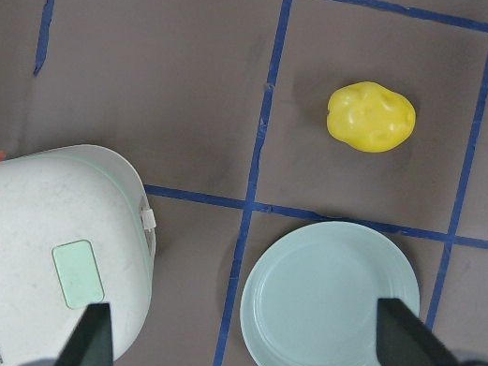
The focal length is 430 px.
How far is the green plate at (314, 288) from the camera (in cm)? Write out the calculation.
Actual size: about 20.1 cm
Opposite edges: (242, 299), (419, 299)
Size in the image = 419 - 242 = 177 px
Distance = focal length * actual size / size in the image = 430 * 20.1 / 177 = 48.8 cm
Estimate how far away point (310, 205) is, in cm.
48.7
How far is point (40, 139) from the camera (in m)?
0.46
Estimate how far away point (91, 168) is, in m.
0.31
